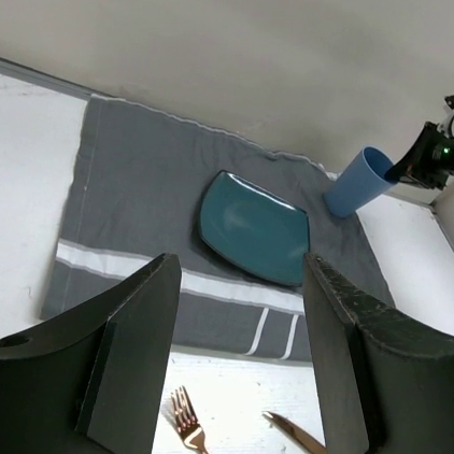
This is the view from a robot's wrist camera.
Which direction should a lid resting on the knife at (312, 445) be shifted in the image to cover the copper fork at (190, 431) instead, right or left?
left
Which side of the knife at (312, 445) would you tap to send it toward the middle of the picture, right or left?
right
